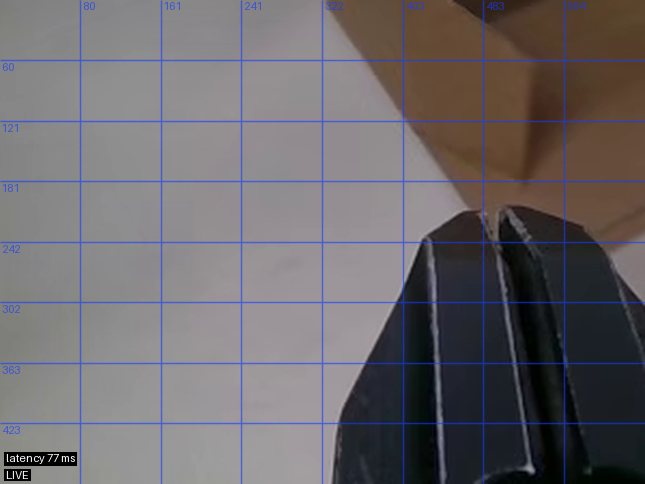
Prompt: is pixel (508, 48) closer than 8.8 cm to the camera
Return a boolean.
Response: false

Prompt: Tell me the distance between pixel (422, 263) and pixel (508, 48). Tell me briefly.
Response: Pixel (422, 263) and pixel (508, 48) are 14.2 cm apart.

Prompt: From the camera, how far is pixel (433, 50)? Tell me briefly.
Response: The distance between the lens and pixel (433, 50) is 22.2 cm.

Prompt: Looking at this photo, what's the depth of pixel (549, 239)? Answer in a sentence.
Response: The distance between the camera and pixel (549, 239) comes out to 7.9 cm.

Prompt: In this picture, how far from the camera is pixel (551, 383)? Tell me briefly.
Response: The range from the camera to pixel (551, 383) is 6.4 cm.

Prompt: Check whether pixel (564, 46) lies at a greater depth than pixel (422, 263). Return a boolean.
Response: true

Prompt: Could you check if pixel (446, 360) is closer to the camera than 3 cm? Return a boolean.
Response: false

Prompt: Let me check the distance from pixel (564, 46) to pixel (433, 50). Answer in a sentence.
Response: A straight line from pixel (564, 46) to pixel (433, 50) would be 5.7 cm long.

